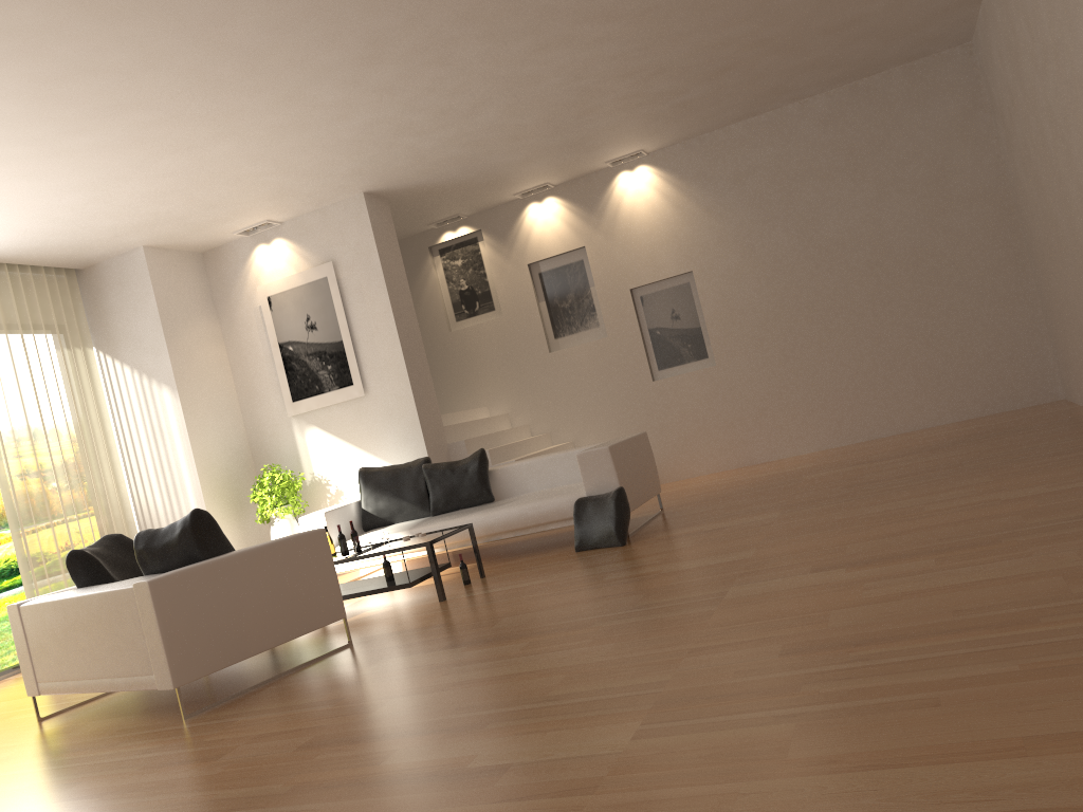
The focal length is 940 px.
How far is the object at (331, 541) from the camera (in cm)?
713.6
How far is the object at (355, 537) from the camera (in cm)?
716.9
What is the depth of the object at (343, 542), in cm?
710.2
